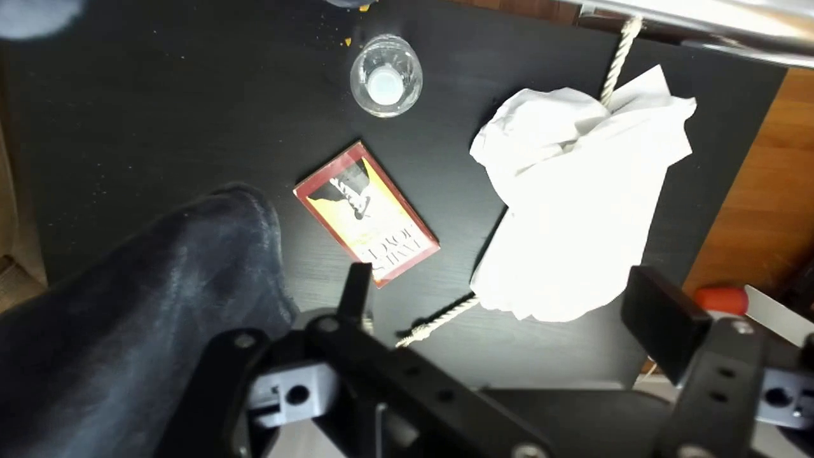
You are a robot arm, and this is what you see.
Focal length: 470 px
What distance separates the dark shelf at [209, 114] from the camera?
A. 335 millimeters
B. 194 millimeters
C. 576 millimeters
C. 576 millimeters
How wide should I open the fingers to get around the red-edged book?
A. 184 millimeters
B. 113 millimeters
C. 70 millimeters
B. 113 millimeters
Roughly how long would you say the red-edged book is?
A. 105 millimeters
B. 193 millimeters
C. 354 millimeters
B. 193 millimeters
